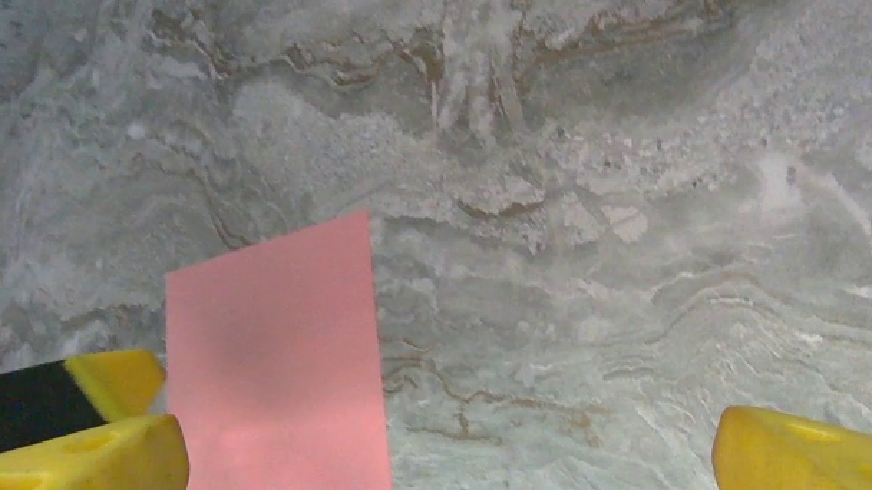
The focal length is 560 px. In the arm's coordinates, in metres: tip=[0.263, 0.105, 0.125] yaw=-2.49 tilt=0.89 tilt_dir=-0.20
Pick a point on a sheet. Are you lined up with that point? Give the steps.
Sheet: pixel (278, 400)
Going straight down, the gripper lands at: (668, 382)
Offset right in the picture ≈ -0.201 m
Offset up in the picture ≈ -0.016 m
Picture right, in the arm's axes = (cos(yaw), sin(yaw)) = (cos(-2.49), sin(-2.49)) = (-0.795, -0.606)
Picture up, in the arm's axes = (-sin(yaw), cos(yaw)) = (0.606, -0.795)
Move = offset right × picture right + offset up × picture up = -0.201 × (-0.795, -0.606) + (-0.016) × (0.606, -0.795) = (0.150, 0.135) m
Target = tip + move = (0.263, 0.105) + (0.150, 0.135) = (0.413, 0.240) m
Length of the move = √(0.150² + 0.135²) = 0.202 m
Lined up (within 0.02 m)? 0.202 ≥ 0.02, so no
